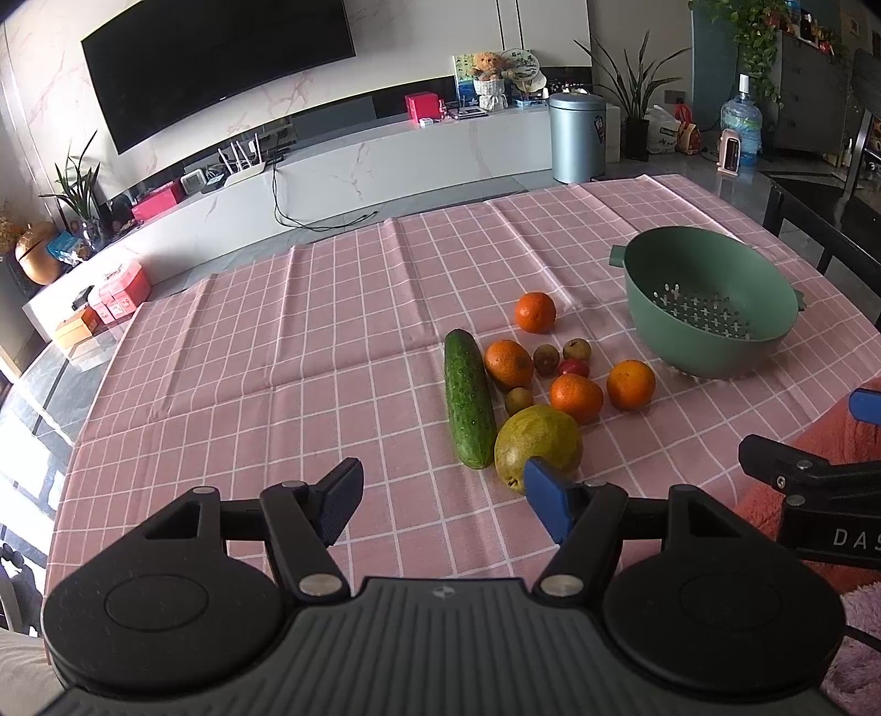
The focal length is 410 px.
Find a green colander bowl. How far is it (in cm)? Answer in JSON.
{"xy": [708, 302], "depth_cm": 41.6}
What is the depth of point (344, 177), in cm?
160.0
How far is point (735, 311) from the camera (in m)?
0.39
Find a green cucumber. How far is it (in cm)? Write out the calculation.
Location: (469, 406)
Edge pixels: (447, 402), (489, 395)
Apparent size = sqrt((489 - 447)**2 + (402 - 395)**2) = 43 px
Actual size ~ 3.6 cm
Distance from the camera = focal length * actual size / apparent size = 410 * 3.6 / 43 = 34.3 cm
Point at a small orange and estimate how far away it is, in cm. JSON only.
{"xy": [628, 386], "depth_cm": 32.2}
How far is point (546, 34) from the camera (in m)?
1.47
